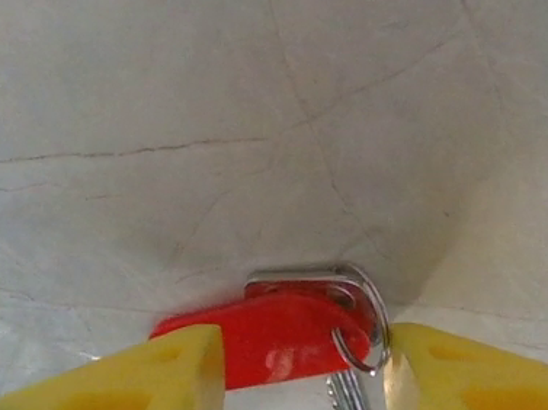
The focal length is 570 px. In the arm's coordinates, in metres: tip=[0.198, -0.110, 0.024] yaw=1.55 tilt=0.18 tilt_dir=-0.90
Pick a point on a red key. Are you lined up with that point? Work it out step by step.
Red key: at (275, 332)
Going straight down, the gripper lands at: (308, 316)
Gap right in the picture ≈ -0.006 m
Gap up in the picture ≈ -0.005 m
Picture right, in the arm's axes = (cos(yaw), sin(yaw)) = (cos(1.55), sin(1.55)) = (0.021, 1.000)
Picture up, in the arm's axes = (-sin(yaw), cos(yaw)) = (-1.000, 0.021)
Move = gap right × picture right + gap up × picture up = -0.006 × (0.021, 1.000) + (-0.005) × (-1.000, 0.021) = (0.005, -0.006) m
New position = tip + move = (0.198, -0.110) + (0.005, -0.006) = (0.203, -0.116) m
Distance to move = √(0.005² + (-0.006)²) = 0.008 m
Lined up (within 0.02 m)? 0.008 < 0.02, so yes
